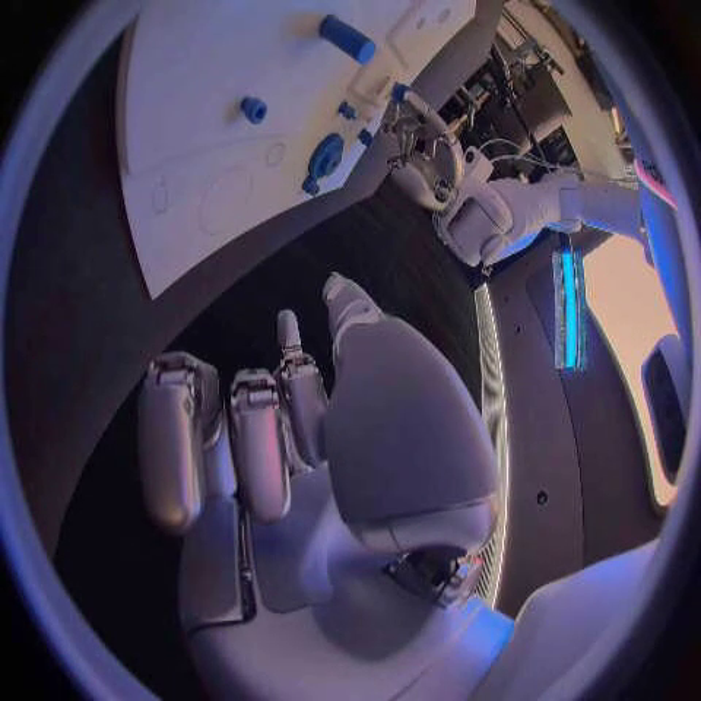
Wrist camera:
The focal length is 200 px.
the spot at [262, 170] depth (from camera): 16cm
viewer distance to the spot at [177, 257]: 14cm
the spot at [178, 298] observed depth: 18cm
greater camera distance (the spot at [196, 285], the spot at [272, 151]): the spot at [196, 285]
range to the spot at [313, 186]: 25cm
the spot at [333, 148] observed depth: 21cm
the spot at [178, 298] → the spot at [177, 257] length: 7cm
